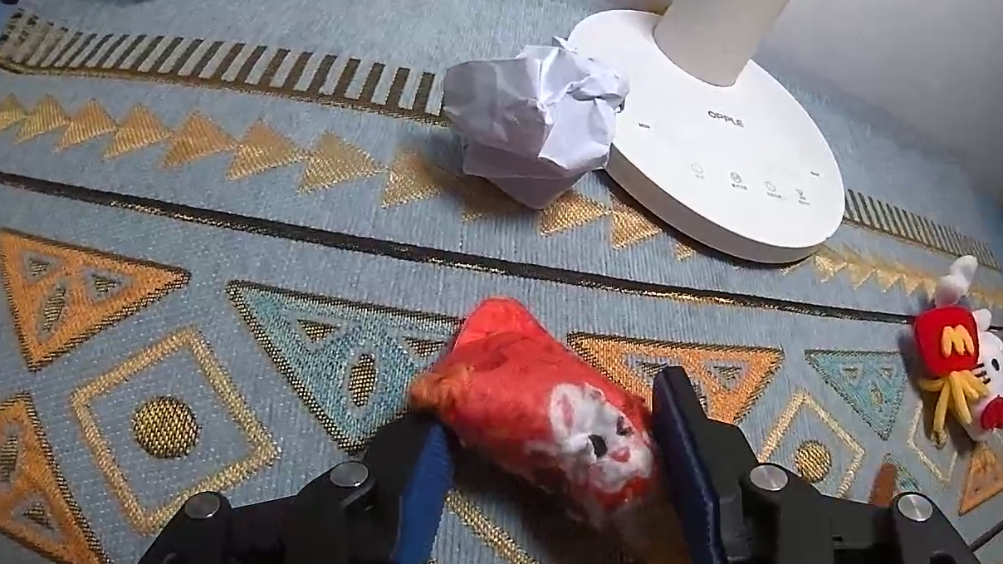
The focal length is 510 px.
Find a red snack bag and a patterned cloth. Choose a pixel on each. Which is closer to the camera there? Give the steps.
Red snack bag: pixel (508, 388), depth: about 9.9 cm
Patterned cloth: pixel (194, 230), depth: about 12.3 cm
Comparison: 9.9 < 12.3
Answer: red snack bag
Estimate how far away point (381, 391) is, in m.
0.120
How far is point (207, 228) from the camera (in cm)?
12.5
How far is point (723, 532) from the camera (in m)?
0.068
